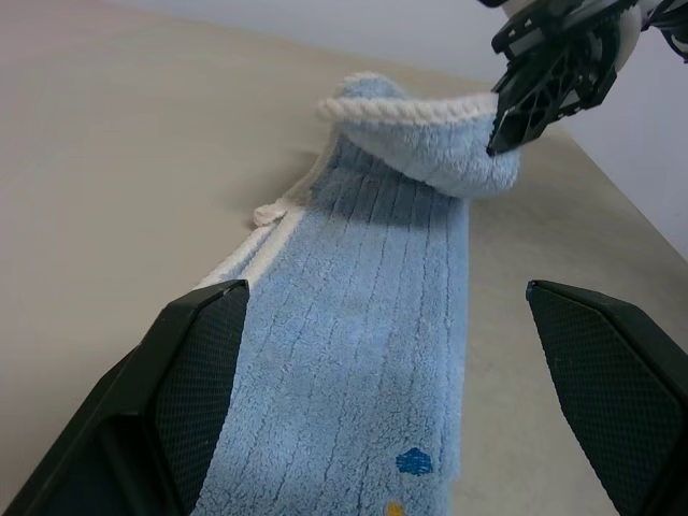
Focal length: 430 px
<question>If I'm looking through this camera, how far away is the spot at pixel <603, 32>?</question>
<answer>214 mm.</answer>
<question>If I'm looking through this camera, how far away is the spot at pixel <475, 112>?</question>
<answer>205 mm.</answer>
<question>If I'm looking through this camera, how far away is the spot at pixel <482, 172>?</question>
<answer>223 mm.</answer>
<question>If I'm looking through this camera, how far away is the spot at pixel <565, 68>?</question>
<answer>211 mm.</answer>
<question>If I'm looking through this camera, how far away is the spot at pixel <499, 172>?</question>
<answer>226 mm.</answer>
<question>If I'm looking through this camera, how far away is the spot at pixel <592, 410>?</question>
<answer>77 mm.</answer>
